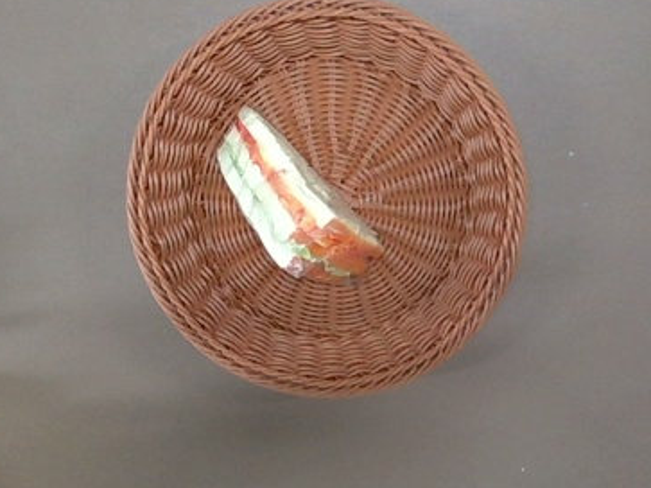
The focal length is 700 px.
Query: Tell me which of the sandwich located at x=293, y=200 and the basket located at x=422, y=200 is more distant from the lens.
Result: The basket.
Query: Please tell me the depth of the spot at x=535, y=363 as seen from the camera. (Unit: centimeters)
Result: 58.1 centimeters.
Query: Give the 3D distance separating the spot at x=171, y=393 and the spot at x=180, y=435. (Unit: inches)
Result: 1.5 inches.
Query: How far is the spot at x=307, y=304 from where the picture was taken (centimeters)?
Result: 56.8 centimeters.
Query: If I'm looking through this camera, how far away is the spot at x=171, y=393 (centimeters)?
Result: 60.0 centimeters.
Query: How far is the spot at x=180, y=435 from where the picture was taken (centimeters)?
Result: 60.5 centimeters.
